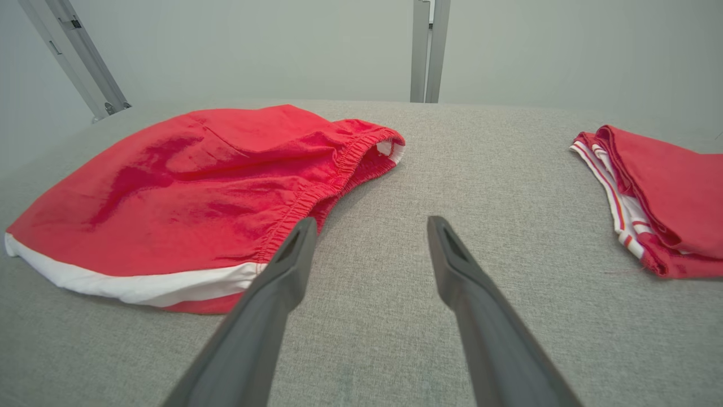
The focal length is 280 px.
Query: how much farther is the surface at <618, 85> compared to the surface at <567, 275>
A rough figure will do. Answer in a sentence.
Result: That's about 41 cm.
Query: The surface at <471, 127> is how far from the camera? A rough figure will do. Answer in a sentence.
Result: The camera is 36 cm from the surface at <471, 127>.
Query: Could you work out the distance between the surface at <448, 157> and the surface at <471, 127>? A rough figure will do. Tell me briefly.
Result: Estimated: 9 cm.
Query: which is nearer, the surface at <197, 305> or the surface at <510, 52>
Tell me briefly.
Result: Going with the surface at <197, 305>.
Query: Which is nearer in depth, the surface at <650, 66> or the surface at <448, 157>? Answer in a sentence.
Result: The nearer one is the surface at <448, 157>.
